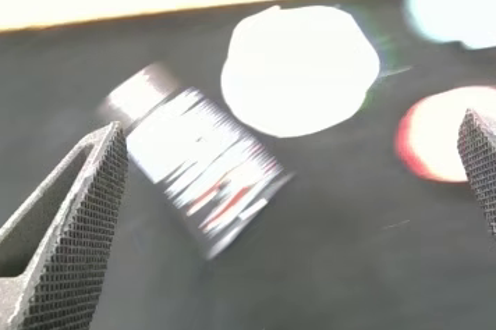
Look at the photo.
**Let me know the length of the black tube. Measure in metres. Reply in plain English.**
About 0.147 m.

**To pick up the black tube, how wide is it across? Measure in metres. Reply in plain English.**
Maybe 0.078 m.

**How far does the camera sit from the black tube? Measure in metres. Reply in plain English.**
Its depth is about 0.333 m.

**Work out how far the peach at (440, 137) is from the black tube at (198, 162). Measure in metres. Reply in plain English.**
The distance is about 0.177 m.

